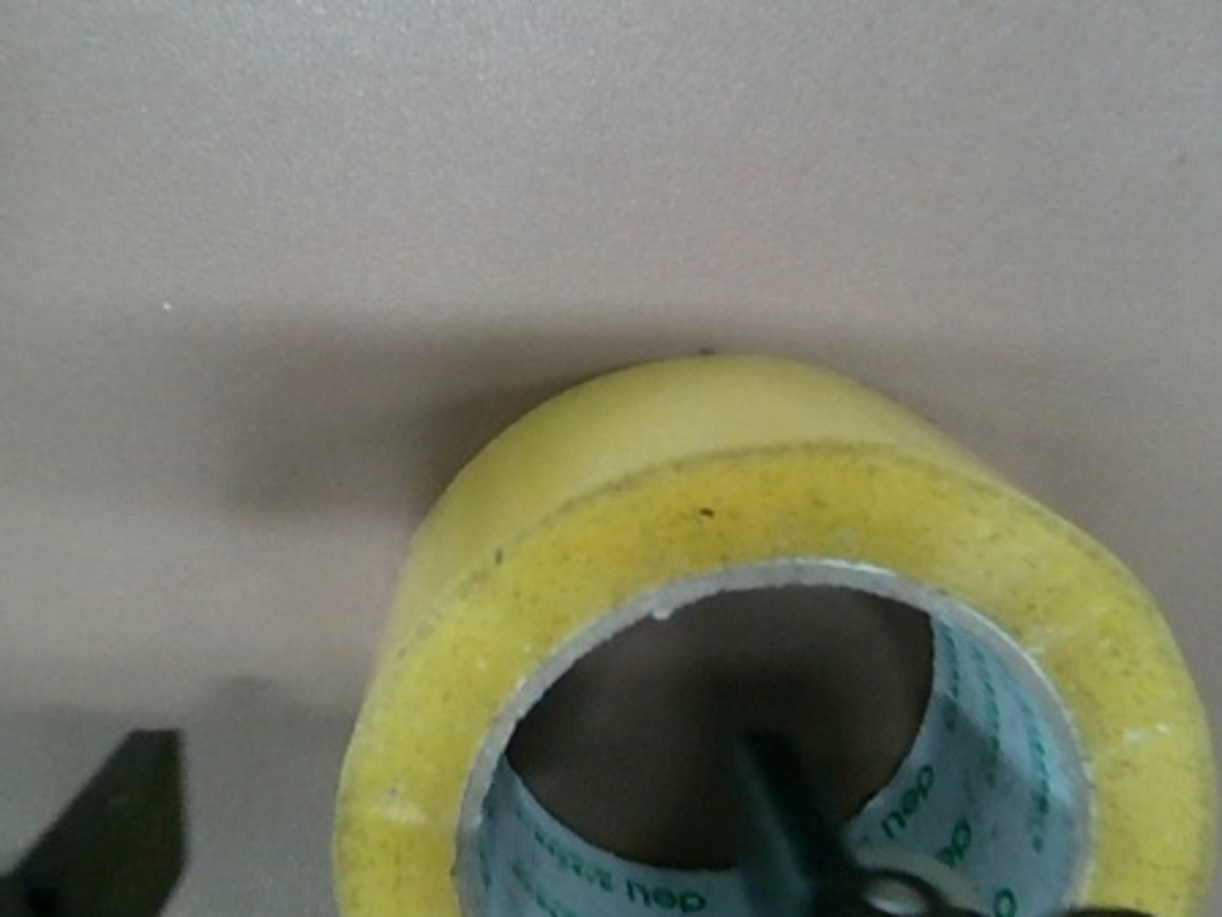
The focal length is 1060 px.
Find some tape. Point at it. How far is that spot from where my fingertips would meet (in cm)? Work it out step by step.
Where the fingertips would meet: at (460, 763), depth ≈ 16.4 cm
Tape: at (672, 500), depth ≈ 11.6 cm
Forward = object depth − fingertip depth = 11.6 − 16.4 = -4.8 cm
Right of the fingertips ≈ 2.6 cm
Down from the fingertips ≈ -4.7 cm
Total distance = √(forward² + right² + down²) = √((-4.8)² + 2.6² + (-4.7)²) = 7.2 cm
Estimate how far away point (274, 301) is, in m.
0.16
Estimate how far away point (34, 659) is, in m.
0.17
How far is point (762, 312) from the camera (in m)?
0.16
